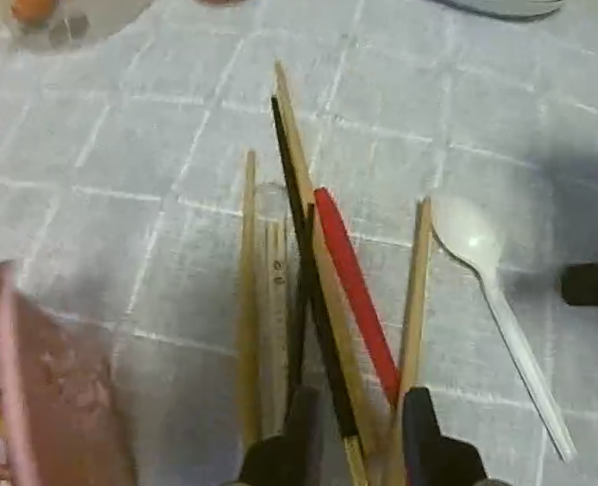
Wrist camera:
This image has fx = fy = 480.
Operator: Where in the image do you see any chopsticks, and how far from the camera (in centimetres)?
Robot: (x=336, y=331), 21.6cm
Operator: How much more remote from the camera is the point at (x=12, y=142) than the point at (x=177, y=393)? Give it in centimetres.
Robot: About 6.9cm
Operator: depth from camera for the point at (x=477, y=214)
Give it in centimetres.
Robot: About 24.8cm
